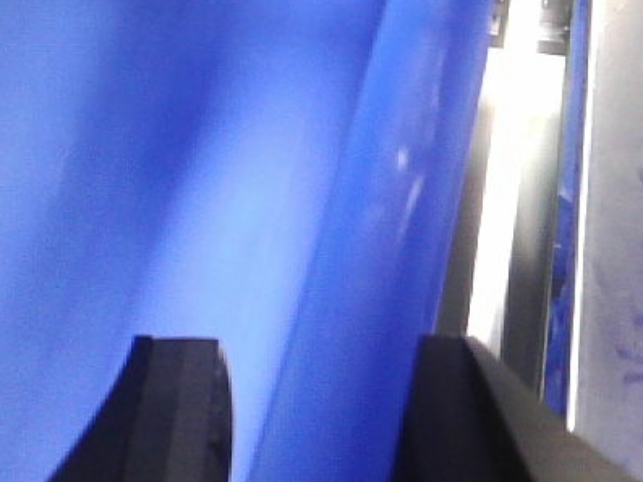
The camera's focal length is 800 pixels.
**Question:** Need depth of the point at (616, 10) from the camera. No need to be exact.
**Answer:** Around 13 inches.

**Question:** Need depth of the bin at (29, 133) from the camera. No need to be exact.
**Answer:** Around 11 inches.

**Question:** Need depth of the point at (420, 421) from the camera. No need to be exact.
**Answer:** Around 4 inches.

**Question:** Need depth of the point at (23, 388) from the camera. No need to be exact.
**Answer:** Around 10 inches.

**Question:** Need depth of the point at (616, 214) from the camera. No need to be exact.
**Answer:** Around 11 inches.

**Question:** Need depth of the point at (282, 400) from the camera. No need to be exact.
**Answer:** Around 4 inches.

